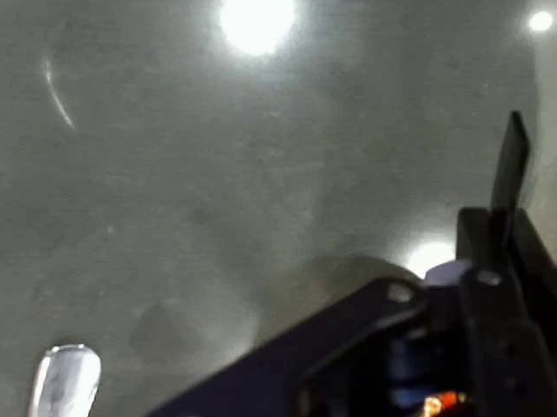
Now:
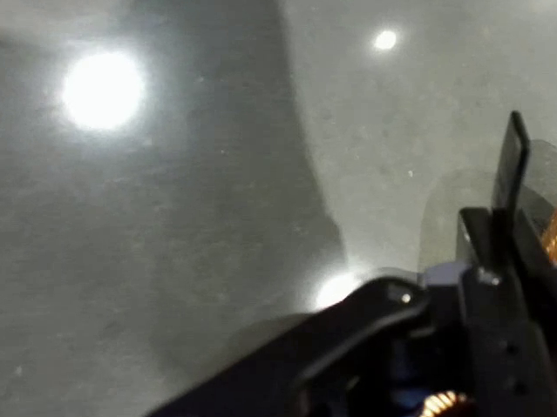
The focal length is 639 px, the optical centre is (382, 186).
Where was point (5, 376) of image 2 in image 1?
[96, 230]
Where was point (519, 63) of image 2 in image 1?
out of view
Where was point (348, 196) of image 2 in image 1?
[454, 150]
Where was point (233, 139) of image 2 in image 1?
[353, 65]
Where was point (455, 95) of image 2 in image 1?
out of view
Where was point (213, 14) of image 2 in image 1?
out of view
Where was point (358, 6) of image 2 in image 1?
out of view
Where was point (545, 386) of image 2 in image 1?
on the gripper
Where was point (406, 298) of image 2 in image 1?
on the gripper
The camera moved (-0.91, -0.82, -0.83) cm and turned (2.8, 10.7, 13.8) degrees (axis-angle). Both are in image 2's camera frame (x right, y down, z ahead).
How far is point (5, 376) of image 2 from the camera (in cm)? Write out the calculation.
Same point in image 1: (96, 230)
Lens distortion: small
Without the rotation = (96, 230) rotated by (-2.8, -10.7, -13.8) degrees = (-38, 358)
Parallax in x = -38 - 5 = -43 px
Pixels from centre = -38 - 382 = -420 px
Depth = (focal length * move right - pixels from centre * move ahead) / parallax = (639 * (-0.91) - (-420) * (-0.83)) / (-43) = (-581.49 - 348.6) / (-43) = -930.09 / (-43) = 21.6 cm
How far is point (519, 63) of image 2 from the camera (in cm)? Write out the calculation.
Same point in image 1: out of view, so can't triangulate
Depth by eye: about 44.9 cm
